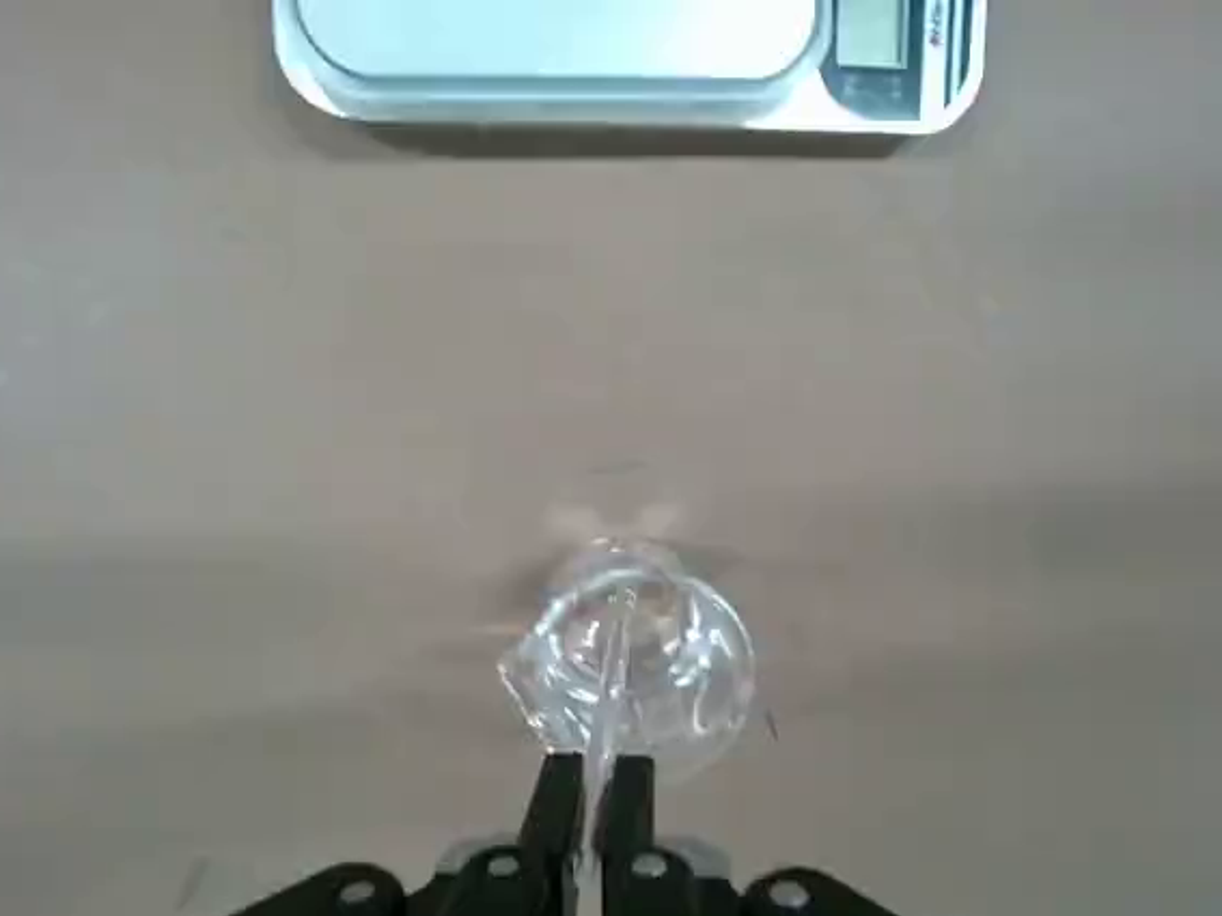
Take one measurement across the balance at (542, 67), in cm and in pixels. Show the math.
Real span ≈ 20.1 cm
Opposite edges: (283, 67), (981, 67)
Span in the image = 981 - 283 = 698 px
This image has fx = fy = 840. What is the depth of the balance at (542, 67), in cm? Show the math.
Depth = focal length · real span / span in the image = 840 · 20.1 / 698 = 24.2 cm
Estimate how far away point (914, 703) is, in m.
0.30
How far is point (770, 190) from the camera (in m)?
0.27
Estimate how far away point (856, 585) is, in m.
0.29
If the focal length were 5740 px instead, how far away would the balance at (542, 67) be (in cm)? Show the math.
Depth = focal length · real span / span in the image = 5740 · 20.1 / 698 = 165.3 cm
